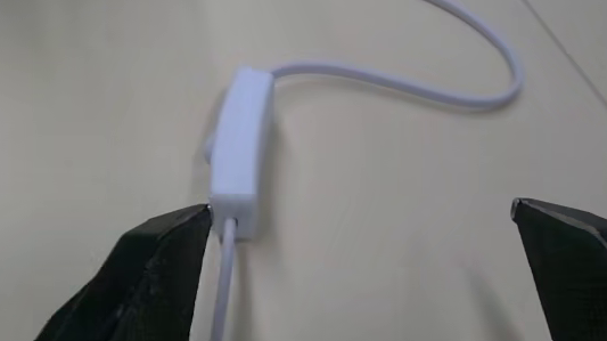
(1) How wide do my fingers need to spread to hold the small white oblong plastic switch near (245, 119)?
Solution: 0.017m
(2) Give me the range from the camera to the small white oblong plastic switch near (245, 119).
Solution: 0.156m
